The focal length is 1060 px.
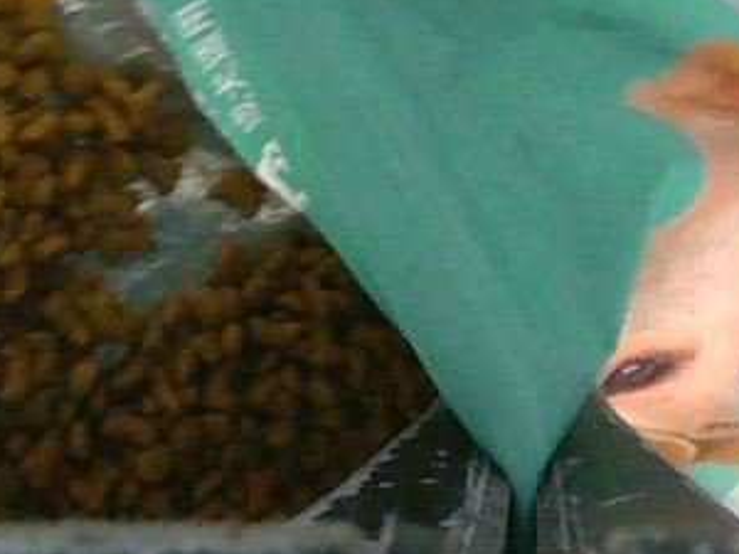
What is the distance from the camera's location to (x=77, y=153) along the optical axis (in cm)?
15.2

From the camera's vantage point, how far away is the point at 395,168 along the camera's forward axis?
11.5cm

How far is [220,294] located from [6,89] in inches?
1.55

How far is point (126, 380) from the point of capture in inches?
5.87

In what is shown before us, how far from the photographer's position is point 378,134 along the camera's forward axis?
117 millimetres

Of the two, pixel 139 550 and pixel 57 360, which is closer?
pixel 139 550

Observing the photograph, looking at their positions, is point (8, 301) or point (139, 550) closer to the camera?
point (139, 550)

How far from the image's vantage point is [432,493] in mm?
88

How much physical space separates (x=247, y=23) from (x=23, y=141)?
4.4 centimetres

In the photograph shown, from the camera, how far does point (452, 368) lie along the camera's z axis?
10.5 centimetres

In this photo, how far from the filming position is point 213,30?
11.9 cm

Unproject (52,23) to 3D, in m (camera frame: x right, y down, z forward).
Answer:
(-0.043, -0.035, 0.153)

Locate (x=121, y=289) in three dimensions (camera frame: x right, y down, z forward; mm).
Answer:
(-34, 1, 155)

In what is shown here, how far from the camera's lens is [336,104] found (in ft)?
0.387

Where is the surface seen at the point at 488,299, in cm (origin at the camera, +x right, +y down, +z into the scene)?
(1.3, 0.2, 11.0)

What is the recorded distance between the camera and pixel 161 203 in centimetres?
15.7

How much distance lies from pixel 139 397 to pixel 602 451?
7.6cm

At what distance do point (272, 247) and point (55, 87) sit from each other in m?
0.037
